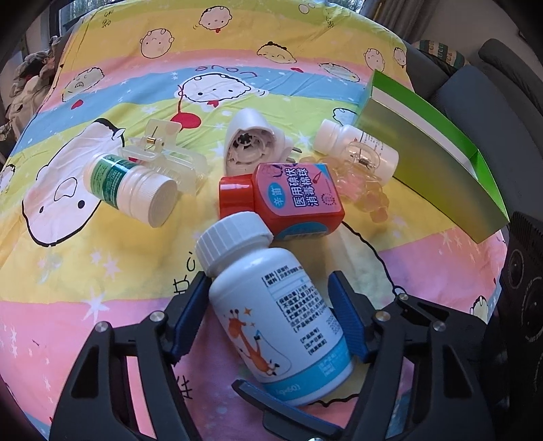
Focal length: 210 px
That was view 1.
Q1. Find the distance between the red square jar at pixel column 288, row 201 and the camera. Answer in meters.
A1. 0.129 metres

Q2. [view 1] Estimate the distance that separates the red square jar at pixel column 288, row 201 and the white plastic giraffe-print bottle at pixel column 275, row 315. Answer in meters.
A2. 0.072 metres

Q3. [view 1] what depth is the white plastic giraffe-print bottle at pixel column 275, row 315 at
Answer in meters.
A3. 0.080 metres

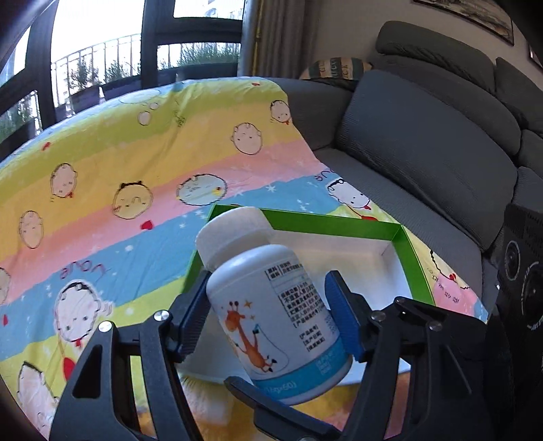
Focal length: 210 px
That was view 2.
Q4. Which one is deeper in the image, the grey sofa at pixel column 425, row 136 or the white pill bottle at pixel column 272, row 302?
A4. The grey sofa

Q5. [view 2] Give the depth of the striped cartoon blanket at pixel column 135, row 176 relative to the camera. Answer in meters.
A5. 0.372 metres

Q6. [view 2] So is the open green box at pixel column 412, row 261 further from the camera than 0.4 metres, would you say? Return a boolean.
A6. False

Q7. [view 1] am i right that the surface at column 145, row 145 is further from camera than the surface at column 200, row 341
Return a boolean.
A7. True

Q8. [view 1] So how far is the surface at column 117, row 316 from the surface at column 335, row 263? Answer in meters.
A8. 0.160 metres

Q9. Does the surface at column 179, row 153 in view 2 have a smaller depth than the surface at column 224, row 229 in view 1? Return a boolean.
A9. False

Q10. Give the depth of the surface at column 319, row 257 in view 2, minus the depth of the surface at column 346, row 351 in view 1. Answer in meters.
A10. 0.225 metres

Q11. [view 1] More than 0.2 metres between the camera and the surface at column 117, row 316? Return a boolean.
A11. False

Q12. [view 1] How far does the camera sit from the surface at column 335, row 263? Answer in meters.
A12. 0.149 metres

